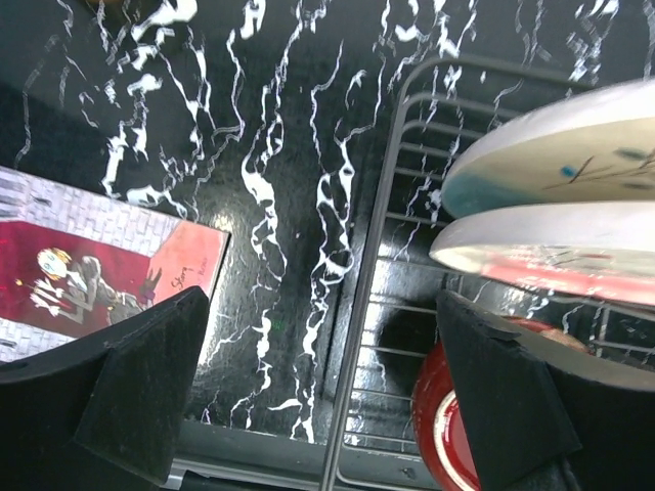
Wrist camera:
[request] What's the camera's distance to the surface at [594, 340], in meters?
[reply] 0.301 meters
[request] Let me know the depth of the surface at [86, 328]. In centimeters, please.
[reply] 27.1 centimeters
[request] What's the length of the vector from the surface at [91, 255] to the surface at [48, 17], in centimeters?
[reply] 16.2 centimeters
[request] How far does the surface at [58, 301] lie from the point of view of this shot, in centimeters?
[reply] 26.9 centimeters
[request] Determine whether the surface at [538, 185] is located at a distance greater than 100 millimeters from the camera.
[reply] yes
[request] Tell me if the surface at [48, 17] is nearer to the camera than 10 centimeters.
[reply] no
